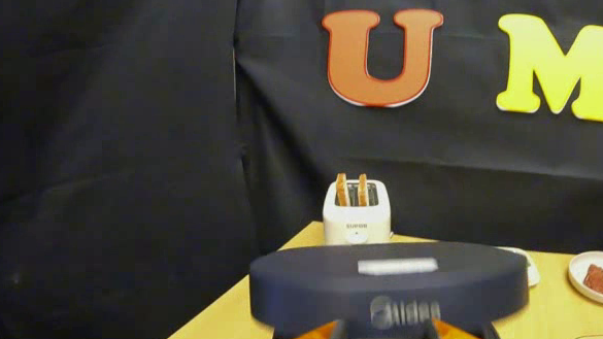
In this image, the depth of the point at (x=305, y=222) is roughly 38 inches.
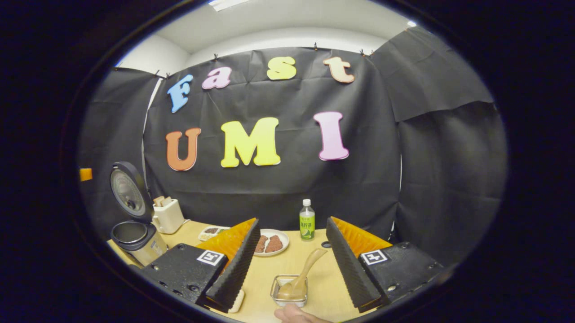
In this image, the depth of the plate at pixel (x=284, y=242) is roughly 20 inches.
